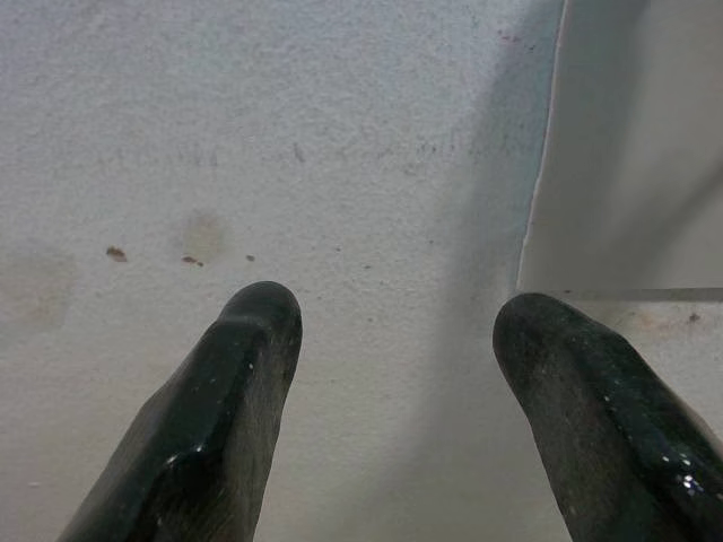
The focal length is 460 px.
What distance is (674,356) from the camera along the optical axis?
242 mm

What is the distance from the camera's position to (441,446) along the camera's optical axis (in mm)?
273

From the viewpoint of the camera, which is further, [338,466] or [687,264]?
[338,466]

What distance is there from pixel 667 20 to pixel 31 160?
253mm

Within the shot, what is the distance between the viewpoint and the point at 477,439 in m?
0.271

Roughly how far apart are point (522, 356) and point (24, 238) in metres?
0.222

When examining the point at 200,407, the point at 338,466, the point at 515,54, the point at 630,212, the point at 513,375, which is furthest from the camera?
the point at 338,466

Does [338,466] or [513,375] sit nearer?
[513,375]

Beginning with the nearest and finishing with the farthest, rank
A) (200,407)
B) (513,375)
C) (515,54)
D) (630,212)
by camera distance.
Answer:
1. (200,407)
2. (513,375)
3. (515,54)
4. (630,212)

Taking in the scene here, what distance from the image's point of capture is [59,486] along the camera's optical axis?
28.9 centimetres

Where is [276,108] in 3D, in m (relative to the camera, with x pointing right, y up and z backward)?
(-0.035, 0.063, -0.182)

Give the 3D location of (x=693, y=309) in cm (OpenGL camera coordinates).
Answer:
(16.2, -2.0, -22.7)

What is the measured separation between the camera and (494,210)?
0.662 feet

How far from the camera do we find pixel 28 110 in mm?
182

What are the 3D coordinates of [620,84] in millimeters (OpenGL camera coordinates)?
(97, 70, -175)

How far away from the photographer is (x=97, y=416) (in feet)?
0.855

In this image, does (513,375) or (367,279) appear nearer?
(513,375)

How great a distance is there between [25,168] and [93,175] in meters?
0.028

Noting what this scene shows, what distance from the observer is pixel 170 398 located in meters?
0.064

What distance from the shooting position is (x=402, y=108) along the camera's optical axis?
182 millimetres

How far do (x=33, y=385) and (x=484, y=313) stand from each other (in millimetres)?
244

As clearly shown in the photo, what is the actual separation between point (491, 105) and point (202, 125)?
11.5cm

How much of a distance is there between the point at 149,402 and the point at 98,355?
0.200 m
